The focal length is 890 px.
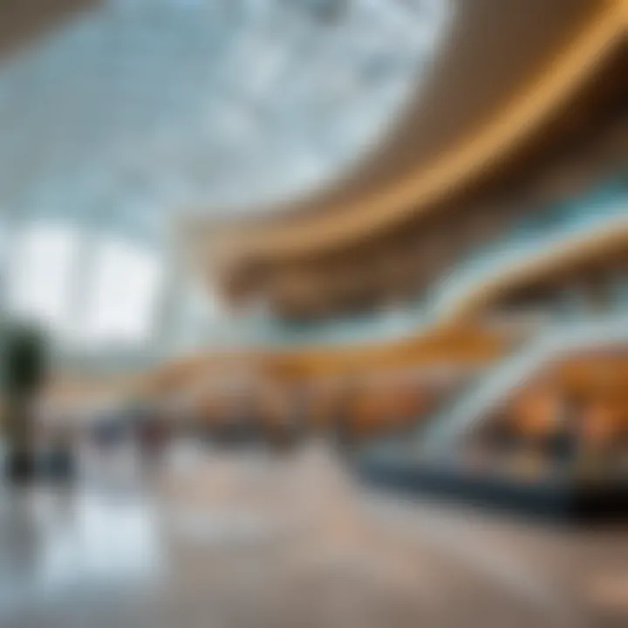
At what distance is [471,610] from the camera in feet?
19.8

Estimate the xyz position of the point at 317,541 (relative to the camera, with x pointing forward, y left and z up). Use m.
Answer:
(8.91, -0.03, -2.27)

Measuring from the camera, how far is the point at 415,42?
49.9 ft

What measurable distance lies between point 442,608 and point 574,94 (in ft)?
37.6

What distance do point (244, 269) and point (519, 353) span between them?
70.7 ft

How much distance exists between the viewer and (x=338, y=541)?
348 inches

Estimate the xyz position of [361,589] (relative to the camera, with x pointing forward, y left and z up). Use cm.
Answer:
(670, -36, -207)

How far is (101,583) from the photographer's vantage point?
272 inches

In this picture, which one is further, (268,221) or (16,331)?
(268,221)

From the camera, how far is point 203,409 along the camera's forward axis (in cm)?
2994

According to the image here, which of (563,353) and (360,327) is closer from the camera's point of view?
(563,353)

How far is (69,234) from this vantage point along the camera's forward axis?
37844 mm

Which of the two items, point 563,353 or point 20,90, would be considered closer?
point 563,353

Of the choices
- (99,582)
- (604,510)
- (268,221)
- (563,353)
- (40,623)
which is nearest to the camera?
(40,623)

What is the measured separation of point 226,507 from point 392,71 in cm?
984

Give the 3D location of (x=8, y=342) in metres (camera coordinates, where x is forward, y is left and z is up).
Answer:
(15.66, 5.37, -0.50)

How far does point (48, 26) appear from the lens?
680 centimetres

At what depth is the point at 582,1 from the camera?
11.8 metres

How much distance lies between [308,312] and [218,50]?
15.9 meters

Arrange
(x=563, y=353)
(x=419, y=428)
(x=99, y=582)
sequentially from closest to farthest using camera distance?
1. (x=99, y=582)
2. (x=563, y=353)
3. (x=419, y=428)

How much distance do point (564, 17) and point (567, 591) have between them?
8.63 metres

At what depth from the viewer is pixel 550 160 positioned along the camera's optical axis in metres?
18.8

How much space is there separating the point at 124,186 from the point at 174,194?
201cm
